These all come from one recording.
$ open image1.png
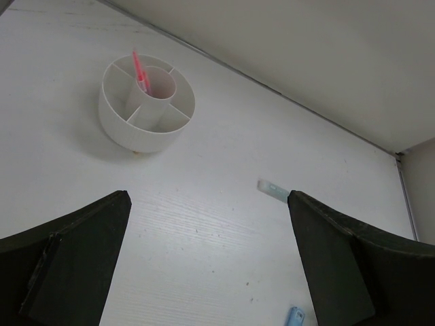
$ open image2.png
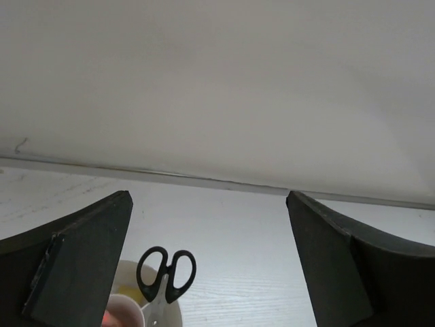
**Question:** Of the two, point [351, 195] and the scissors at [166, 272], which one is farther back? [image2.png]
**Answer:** Point [351, 195]

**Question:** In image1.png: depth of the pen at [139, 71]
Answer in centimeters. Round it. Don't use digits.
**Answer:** Thirty-eight centimetres

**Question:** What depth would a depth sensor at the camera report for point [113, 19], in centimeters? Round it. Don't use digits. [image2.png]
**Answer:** Twenty-nine centimetres

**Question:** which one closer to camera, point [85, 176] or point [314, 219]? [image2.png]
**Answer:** Point [314, 219]

